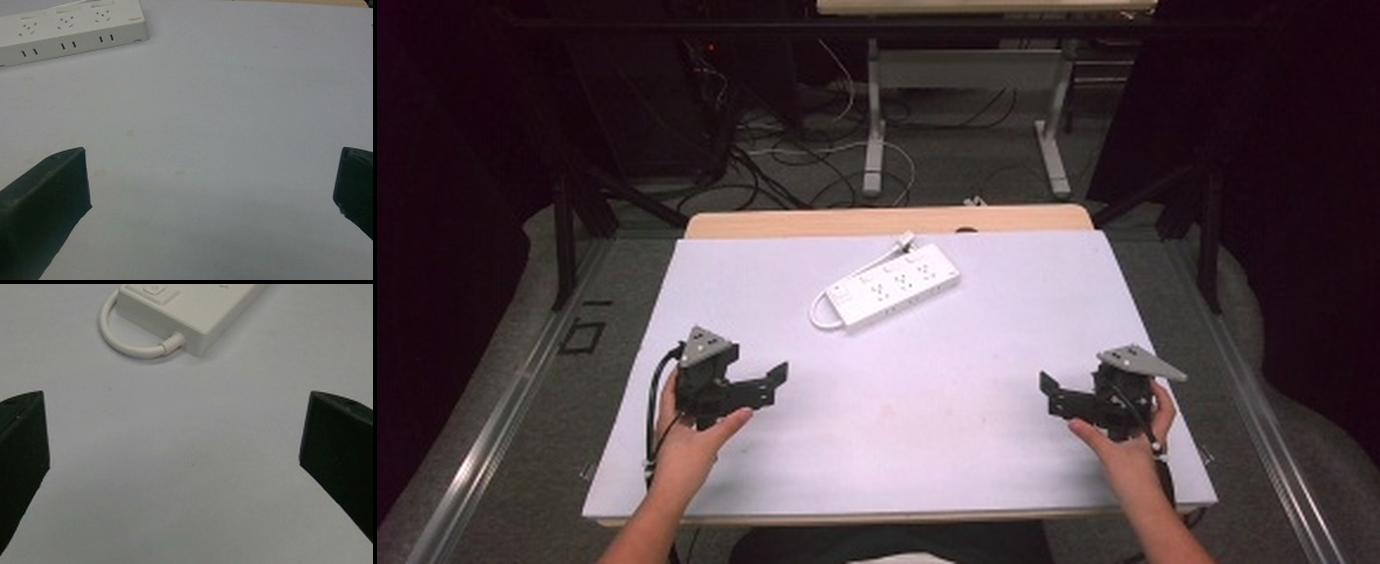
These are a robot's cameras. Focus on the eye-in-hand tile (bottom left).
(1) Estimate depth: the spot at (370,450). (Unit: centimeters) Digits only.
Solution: 8.5
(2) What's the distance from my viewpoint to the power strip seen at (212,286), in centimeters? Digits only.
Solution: 28.8
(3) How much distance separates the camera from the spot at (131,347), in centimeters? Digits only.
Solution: 24.7
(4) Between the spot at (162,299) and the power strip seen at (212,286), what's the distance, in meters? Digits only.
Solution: 0.055
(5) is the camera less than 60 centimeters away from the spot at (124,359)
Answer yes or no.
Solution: Yes
